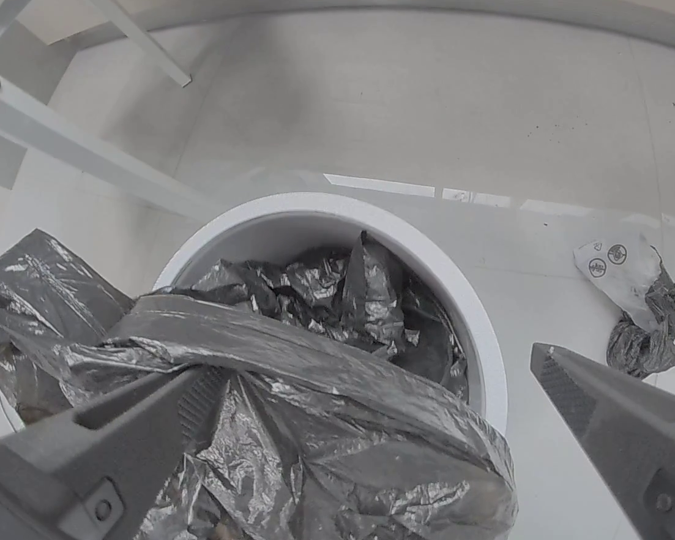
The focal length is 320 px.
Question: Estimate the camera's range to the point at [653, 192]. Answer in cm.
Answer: 31.2

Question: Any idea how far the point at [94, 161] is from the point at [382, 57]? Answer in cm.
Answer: 45.1

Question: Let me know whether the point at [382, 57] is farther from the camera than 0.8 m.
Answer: nope

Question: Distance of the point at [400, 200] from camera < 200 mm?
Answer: nope

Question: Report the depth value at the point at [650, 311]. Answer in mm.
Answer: 262

